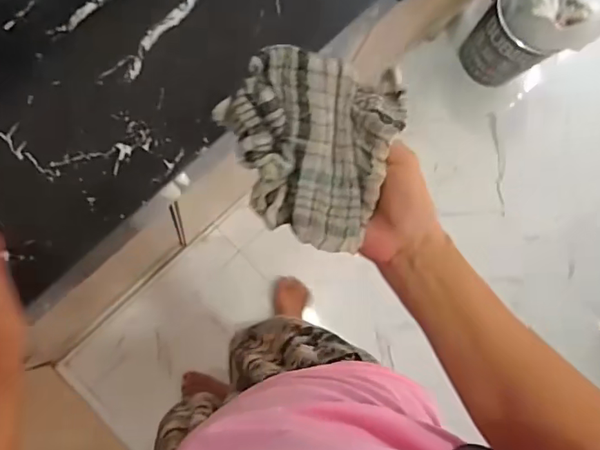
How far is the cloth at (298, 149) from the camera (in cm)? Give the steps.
Edges: (331, 56), (269, 229)
Physical size ≈ 14.2 cm
Size in pixels = √((331 - 269)² + (229 - 56)²) = 184 px
Focal length ≈ 510 px
Distance from the camera = focal length × physical size / size in pixels = 510 × 14.2 / 184 = 39.4 cm
